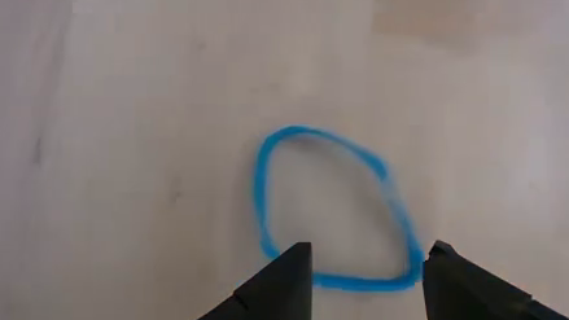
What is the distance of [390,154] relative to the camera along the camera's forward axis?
0.138 meters

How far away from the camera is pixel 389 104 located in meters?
0.140

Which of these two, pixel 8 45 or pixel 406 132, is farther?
pixel 406 132

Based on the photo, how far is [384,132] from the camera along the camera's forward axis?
0.138 m

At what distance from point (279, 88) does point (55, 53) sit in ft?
0.198

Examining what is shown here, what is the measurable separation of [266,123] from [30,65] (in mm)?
62

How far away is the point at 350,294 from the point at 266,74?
0.239 feet

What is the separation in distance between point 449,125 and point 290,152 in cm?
5.9

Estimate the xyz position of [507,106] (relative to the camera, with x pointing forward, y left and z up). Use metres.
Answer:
(0.153, -0.085, 0.020)

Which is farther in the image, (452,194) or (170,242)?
(452,194)

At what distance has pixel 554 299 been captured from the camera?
0.147 meters

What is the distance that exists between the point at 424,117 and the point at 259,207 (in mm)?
65

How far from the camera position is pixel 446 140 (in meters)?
0.144

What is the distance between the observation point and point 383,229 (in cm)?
13.3

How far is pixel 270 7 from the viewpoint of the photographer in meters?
0.135

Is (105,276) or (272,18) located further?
(272,18)

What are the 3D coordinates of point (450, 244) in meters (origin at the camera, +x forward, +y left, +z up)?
(0.139, -0.057, -0.029)

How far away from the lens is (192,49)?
12.7 cm

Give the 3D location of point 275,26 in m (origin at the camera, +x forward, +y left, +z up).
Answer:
(0.134, 0.002, 0.041)

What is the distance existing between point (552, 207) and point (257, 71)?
0.402ft

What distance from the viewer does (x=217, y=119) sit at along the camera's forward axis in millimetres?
125
